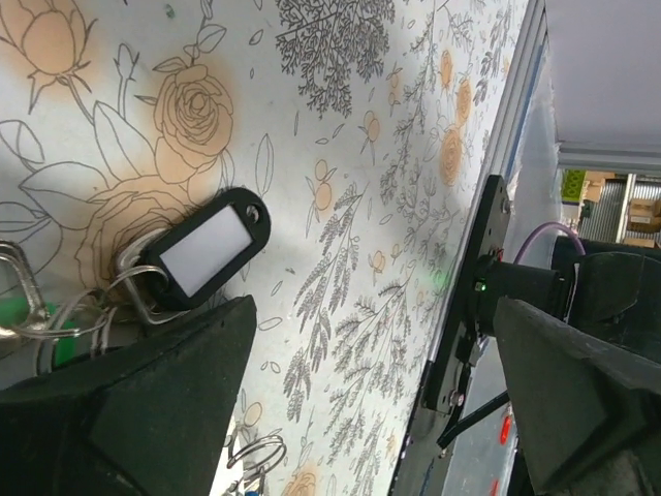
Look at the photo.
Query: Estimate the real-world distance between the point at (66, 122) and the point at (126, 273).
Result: about 3.8 cm
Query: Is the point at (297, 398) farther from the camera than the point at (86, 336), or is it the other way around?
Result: the point at (297, 398)
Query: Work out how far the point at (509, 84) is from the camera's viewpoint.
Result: about 38.0 cm
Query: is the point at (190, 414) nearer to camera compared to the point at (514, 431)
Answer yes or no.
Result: yes
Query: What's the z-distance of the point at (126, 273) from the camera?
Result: about 11.9 cm
